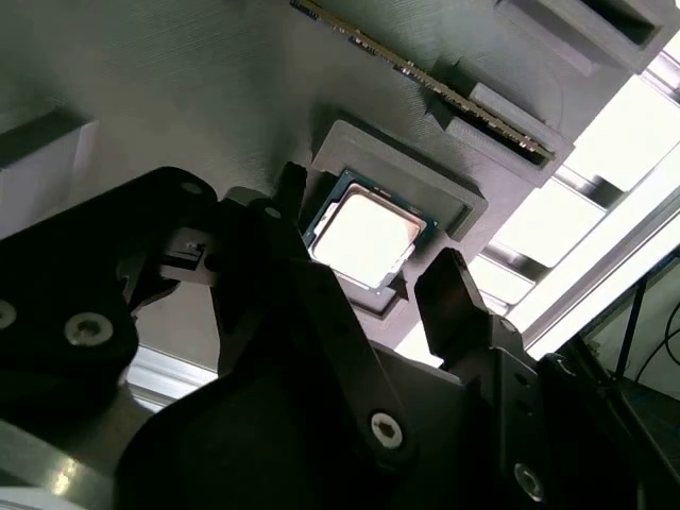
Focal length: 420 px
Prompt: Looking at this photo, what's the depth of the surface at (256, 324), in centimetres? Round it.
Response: About 9 cm from the camera.

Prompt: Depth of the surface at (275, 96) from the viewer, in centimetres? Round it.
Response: Its depth is about 13 cm.

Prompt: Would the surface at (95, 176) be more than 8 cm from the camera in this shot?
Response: yes

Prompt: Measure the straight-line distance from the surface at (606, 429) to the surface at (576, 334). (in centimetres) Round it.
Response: Estimated: 12 cm.

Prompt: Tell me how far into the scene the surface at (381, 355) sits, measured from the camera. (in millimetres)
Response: Somewhere near 88 mm.

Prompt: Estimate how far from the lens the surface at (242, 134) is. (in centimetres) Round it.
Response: Its depth is about 14 cm.

